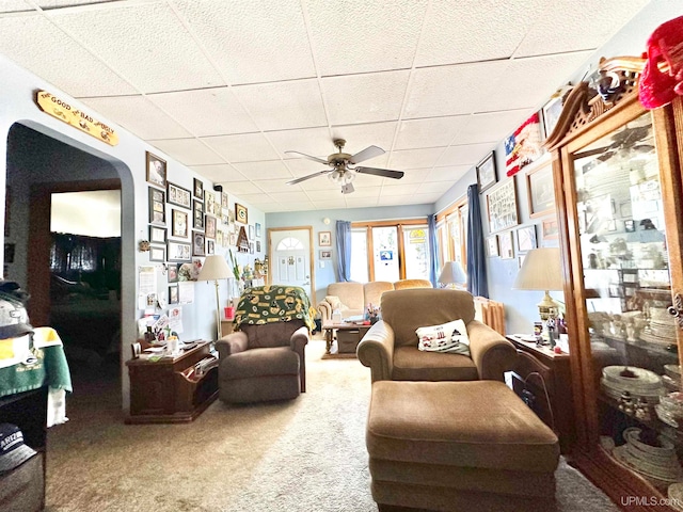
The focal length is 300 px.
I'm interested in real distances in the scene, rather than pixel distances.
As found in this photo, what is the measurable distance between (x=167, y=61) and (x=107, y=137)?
3.41ft

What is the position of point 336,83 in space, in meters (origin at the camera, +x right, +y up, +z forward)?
(-0.03, 1.18, 2.04)

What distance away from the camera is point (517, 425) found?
4.13 ft

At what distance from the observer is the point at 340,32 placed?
62.8 inches

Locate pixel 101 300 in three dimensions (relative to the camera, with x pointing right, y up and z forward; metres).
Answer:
(-2.61, -0.48, 3.24)

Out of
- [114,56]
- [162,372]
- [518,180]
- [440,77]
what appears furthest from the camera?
[518,180]

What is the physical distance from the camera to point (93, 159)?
113 inches

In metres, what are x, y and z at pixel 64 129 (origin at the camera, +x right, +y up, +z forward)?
(-1.89, 0.86, 2.04)

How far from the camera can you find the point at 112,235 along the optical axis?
3170mm

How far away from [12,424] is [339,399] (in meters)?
2.06

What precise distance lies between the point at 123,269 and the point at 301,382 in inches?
73.8

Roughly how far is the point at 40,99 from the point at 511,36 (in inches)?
112

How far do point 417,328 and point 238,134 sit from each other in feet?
7.73

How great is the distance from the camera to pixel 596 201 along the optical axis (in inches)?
61.9

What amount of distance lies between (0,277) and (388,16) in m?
2.49

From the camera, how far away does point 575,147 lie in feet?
5.12

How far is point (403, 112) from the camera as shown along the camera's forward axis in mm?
2449

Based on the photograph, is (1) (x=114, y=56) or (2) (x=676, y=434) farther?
(1) (x=114, y=56)

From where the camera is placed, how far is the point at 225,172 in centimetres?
370

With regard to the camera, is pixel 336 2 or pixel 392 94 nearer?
pixel 336 2

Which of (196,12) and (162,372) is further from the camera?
(162,372)

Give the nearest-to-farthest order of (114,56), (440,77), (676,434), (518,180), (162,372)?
(676,434) → (114,56) → (440,77) → (162,372) → (518,180)

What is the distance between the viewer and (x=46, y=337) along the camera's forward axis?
58.1 inches
